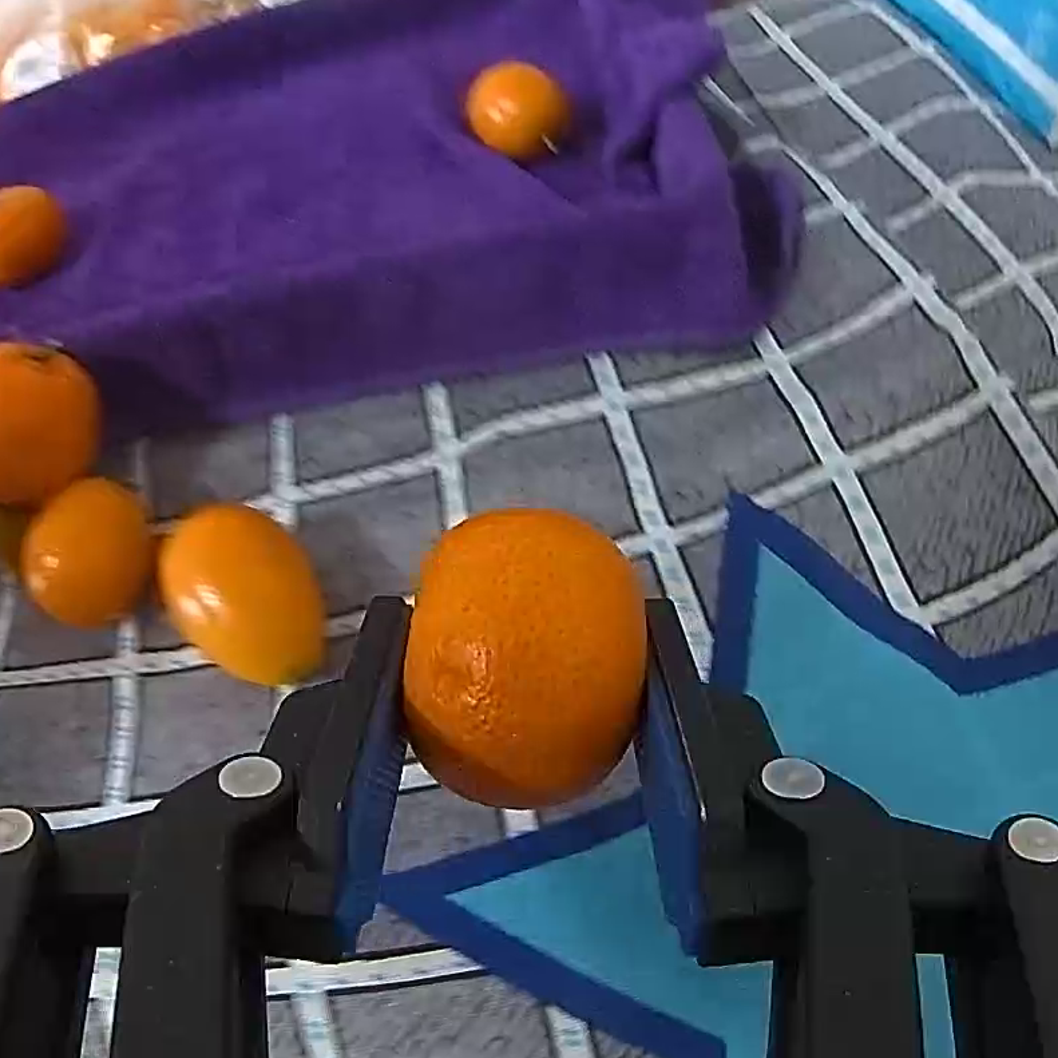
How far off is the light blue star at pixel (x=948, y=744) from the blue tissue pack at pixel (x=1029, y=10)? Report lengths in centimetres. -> Around 23.5 cm, point to point.
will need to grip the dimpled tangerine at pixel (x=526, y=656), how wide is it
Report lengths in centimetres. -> 3.1 cm or so.
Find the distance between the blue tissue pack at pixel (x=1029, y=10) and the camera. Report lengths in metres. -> That's 0.215 m.
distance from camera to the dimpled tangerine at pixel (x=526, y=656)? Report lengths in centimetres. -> The depth is 9.5 cm.
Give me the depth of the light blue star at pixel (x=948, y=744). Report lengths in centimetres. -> Around 12.9 cm.
